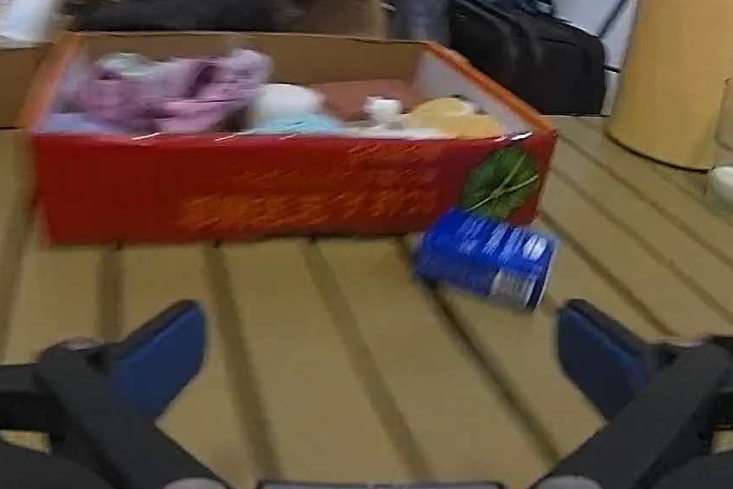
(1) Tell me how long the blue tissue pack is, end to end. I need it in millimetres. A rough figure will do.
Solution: ~72 millimetres
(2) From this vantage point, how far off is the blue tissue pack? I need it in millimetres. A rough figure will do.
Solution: ~339 millimetres
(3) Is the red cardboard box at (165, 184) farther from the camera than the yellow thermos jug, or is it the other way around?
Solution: the yellow thermos jug
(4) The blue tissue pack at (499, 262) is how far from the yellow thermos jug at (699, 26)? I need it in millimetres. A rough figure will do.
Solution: ~350 millimetres
